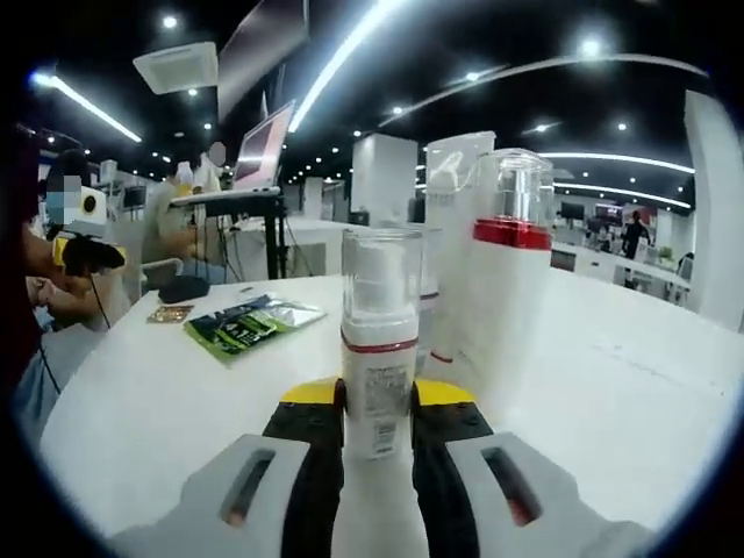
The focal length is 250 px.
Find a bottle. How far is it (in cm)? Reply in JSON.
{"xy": [380, 260], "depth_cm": 8.2}
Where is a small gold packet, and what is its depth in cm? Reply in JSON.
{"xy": [166, 314], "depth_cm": 24.9}
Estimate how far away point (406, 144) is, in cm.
460.9
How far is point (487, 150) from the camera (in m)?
0.122
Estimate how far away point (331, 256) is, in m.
1.956
